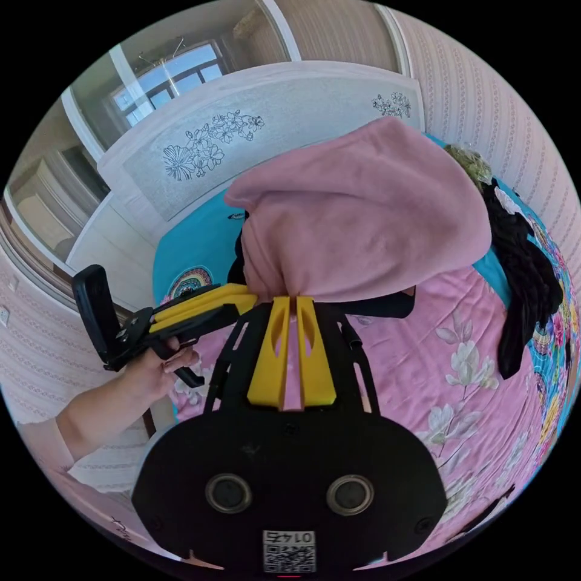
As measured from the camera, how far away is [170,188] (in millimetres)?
454

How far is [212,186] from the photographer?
0.524 meters

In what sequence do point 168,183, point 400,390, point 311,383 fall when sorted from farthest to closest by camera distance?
point 168,183 → point 400,390 → point 311,383

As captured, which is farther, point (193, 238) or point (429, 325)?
point (193, 238)

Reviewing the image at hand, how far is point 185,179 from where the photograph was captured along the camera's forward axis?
0.458 m

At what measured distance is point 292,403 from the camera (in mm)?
243

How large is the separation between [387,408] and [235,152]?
2.696 ft

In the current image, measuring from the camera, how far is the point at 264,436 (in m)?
0.042

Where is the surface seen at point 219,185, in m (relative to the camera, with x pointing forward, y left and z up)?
(0.534, 0.271, 0.425)

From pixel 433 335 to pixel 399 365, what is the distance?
0.083m

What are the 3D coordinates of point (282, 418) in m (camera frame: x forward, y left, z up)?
(0.047, 0.003, -0.040)

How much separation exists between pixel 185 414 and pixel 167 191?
704mm

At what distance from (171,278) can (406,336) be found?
2.062ft

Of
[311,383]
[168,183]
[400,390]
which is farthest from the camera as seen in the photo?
[168,183]

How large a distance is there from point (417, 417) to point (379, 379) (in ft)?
0.323

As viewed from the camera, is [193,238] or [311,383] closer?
[311,383]

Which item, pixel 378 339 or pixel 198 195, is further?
pixel 198 195

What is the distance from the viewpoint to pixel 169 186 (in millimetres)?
446

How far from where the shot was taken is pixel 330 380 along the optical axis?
0.064m

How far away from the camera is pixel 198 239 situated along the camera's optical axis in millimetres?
492

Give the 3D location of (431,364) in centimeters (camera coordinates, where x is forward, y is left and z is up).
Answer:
(21.1, -23.3, -11.1)

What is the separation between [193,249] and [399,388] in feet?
2.061

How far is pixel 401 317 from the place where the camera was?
23.0 centimetres
